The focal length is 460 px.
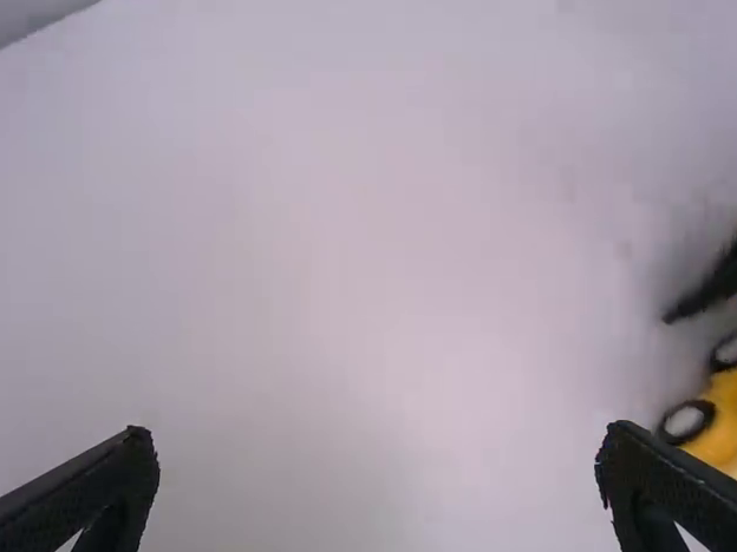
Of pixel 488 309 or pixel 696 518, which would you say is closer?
pixel 696 518

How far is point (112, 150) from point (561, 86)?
252mm

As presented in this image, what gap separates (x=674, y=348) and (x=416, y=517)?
15.5 cm

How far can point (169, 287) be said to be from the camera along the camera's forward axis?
0.210 meters

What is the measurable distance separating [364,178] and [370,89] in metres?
0.057

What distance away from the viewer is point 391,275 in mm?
224

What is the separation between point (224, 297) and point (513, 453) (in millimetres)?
148

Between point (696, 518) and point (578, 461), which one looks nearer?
point (696, 518)

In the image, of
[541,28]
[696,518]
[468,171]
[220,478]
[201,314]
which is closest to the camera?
[696,518]

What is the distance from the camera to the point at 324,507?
0.188m

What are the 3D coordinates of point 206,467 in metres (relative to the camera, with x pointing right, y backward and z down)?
(-0.066, -0.188, 0.079)

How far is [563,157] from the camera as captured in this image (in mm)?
258

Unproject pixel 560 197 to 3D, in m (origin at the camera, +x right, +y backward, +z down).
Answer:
(0.105, -0.250, -0.043)

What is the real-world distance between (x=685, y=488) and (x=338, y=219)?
18.4 centimetres

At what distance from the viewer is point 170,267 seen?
21.3 centimetres

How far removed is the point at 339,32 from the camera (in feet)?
0.880

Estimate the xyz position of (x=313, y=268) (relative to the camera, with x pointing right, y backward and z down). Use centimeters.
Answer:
(-2.6, -22.1, -0.4)

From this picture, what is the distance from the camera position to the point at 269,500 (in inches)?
7.35

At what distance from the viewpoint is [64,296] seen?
203mm

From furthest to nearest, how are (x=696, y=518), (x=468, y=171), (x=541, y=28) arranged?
(x=541, y=28)
(x=468, y=171)
(x=696, y=518)

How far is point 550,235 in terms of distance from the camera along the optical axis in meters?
0.242

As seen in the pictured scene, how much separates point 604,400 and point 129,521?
8.09 inches
